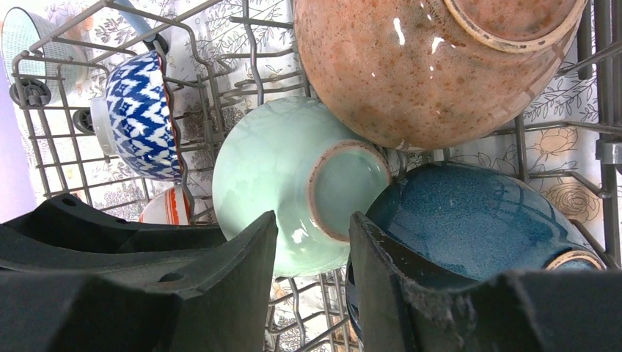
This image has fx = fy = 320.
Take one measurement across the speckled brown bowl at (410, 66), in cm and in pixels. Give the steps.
Physical span ≈ 10.3 cm
Edges: (307, 75), (554, 75)
Apparent span = 554 − 307 = 247 px
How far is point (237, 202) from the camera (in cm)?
17.9
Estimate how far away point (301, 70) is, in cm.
25.7
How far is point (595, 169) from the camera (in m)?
0.18
